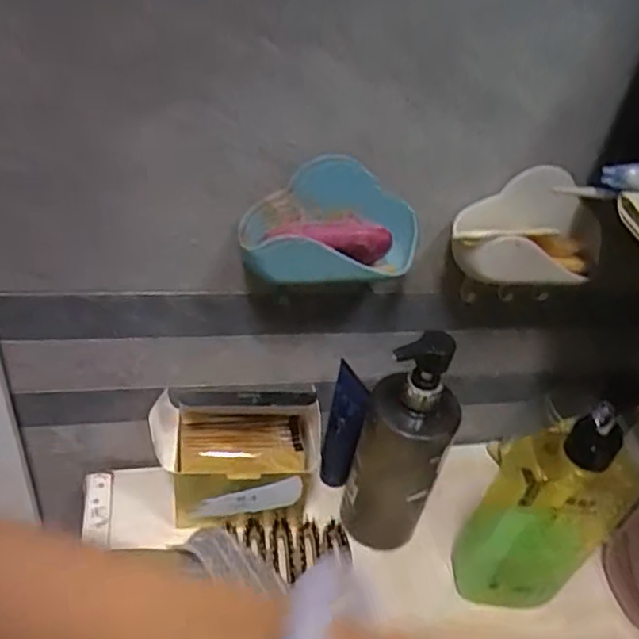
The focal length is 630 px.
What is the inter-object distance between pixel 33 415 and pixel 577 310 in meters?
0.465

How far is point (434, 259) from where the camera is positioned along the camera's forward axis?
48.1 cm

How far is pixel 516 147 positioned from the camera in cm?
43.4

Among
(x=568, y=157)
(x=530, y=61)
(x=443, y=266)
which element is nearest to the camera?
(x=530, y=61)

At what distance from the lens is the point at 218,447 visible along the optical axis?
1.691 feet

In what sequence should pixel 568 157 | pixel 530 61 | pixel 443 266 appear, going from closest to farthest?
pixel 530 61 < pixel 568 157 < pixel 443 266

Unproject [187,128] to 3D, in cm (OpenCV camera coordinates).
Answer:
(-8.6, -12.4, 40.8)

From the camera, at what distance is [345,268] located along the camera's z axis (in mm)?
417

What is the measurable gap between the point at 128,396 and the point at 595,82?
41.3 centimetres

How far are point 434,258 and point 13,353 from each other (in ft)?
1.060

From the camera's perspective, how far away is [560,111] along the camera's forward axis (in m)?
0.420

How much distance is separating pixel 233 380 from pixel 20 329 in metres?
0.166

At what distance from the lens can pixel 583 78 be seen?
1.337 feet

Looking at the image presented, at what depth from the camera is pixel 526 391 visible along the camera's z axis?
0.587 m

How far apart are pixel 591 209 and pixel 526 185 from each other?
2.61 inches

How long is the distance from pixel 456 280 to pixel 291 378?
0.159m

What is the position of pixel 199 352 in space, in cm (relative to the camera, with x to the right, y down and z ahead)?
(-9.5, 2.6, 49.6)

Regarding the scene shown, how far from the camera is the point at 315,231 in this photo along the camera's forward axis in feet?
1.338

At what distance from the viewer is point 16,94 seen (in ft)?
1.566

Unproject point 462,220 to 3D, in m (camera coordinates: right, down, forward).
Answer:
(0.105, -0.073, 0.457)

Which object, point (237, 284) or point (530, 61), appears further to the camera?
point (237, 284)
